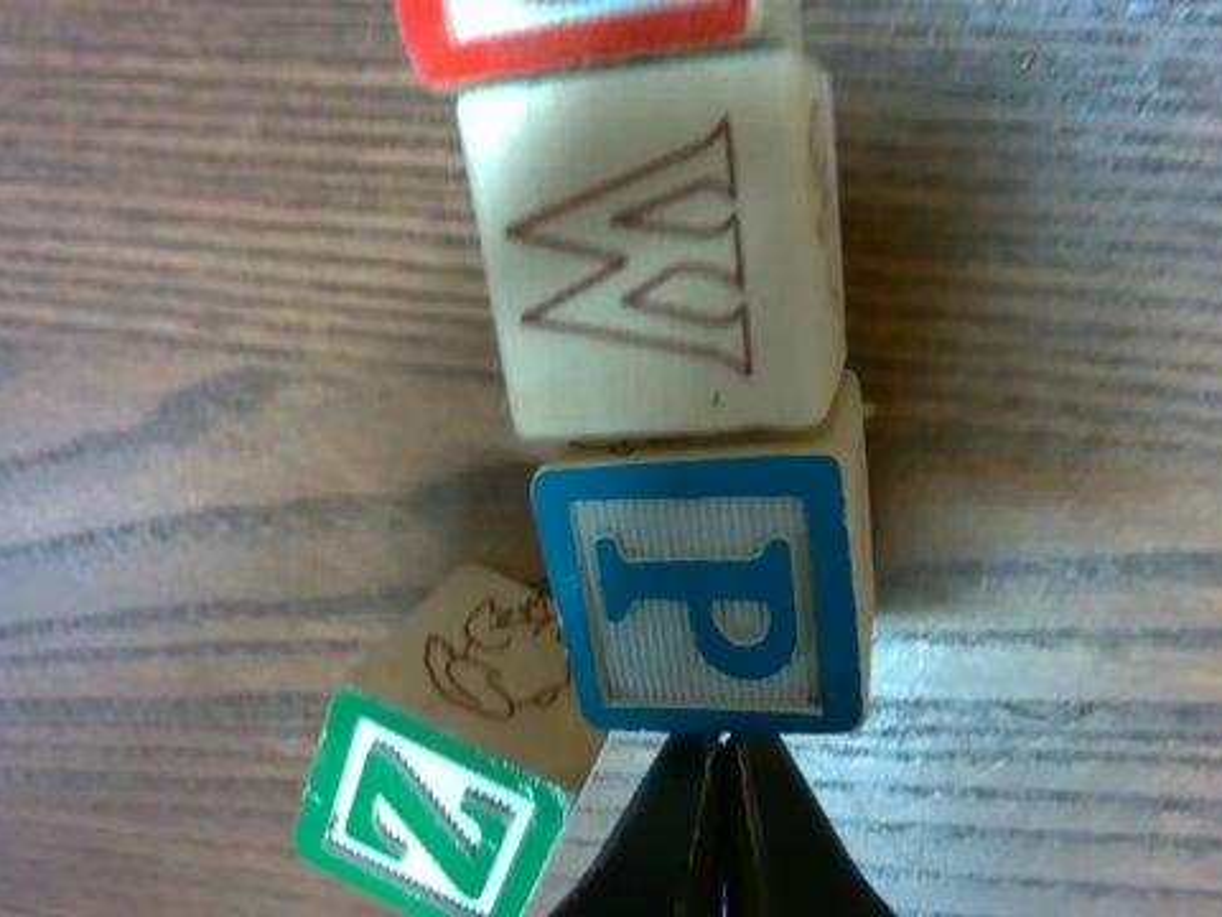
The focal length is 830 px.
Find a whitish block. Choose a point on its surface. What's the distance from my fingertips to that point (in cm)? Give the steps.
Where the fingertips would meet: pixel (718, 758), depth ≈ 9.5 cm
Whitish block: pixel (653, 169), depth ≈ 6.7 cm
Forward = object depth - fingertip depth = 6.7 - 9.5 = -2.8 cm
Right of the fingertips ≈ -0.5 cm
Down from the fingertips ≈ -5.8 cm
Total distance = √(forward² + right² + down²) = √((-2.8)² + (-0.5)² + (-5.8)²) = 6.5 cm
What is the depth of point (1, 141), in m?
0.112
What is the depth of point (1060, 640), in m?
0.106
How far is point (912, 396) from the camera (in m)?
0.100
